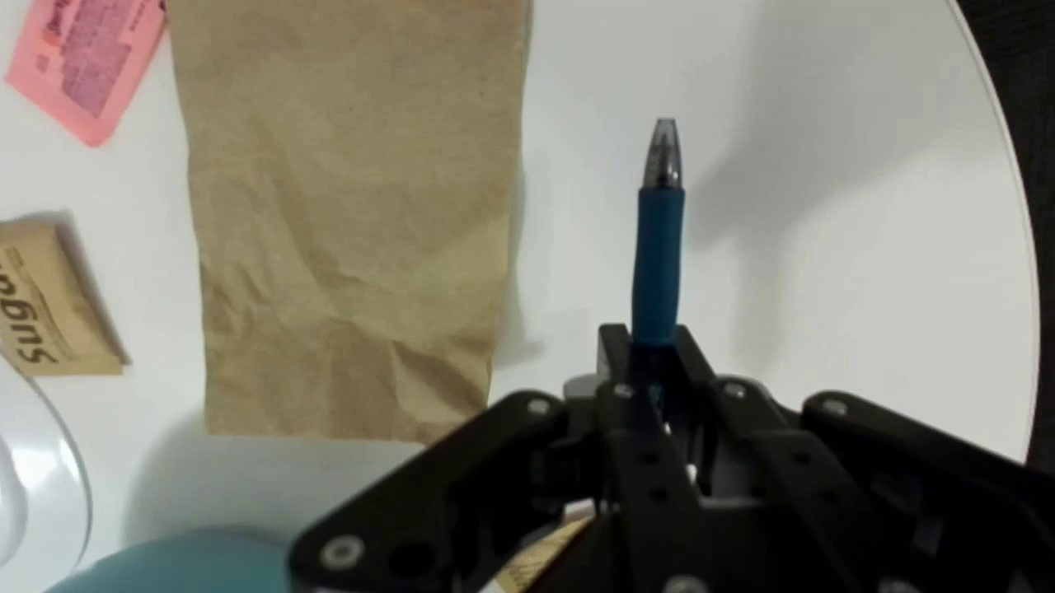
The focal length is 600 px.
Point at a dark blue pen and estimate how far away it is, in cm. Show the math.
Location: (661, 196)
Edge pixels: (637, 231), (681, 234)
Apparent size = √((681 − 637)² + (234 − 231)²) = 44 px
Physical size ≈ 1.0 cm
Distance = focal length × physical size / apparent size = 600 × 1.0 / 44 = 13.6 cm
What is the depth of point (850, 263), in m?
0.194
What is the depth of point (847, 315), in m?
0.201
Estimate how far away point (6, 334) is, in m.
0.224
